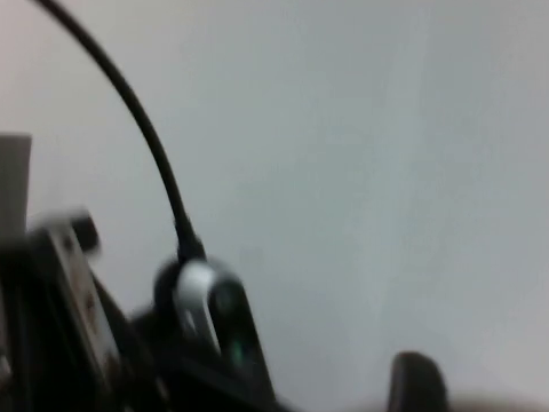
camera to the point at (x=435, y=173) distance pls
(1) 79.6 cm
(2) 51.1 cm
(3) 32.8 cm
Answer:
1
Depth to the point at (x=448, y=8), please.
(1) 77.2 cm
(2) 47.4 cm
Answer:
1
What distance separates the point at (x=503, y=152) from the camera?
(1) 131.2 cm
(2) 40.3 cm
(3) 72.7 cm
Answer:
3
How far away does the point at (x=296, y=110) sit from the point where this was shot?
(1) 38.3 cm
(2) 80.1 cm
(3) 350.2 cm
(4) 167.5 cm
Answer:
2
